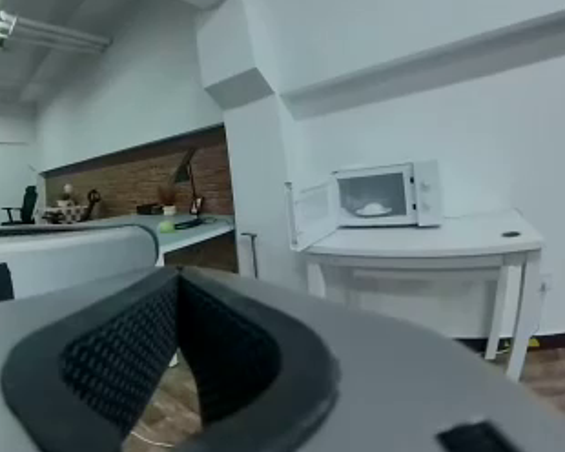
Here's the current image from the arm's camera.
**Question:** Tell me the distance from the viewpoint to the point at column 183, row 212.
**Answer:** Measured from the camera, the point at column 183, row 212 is 2.27 m away.

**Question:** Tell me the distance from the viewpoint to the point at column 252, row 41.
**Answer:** Measured from the camera, the point at column 252, row 41 is 1.28 m away.

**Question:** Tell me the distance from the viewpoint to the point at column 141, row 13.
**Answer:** Measured from the camera, the point at column 141, row 13 is 1.92 m away.

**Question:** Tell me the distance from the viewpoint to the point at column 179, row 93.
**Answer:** Measured from the camera, the point at column 179, row 93 is 1.89 m away.

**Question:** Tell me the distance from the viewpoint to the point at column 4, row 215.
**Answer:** Measured from the camera, the point at column 4, row 215 is 3.64 m away.

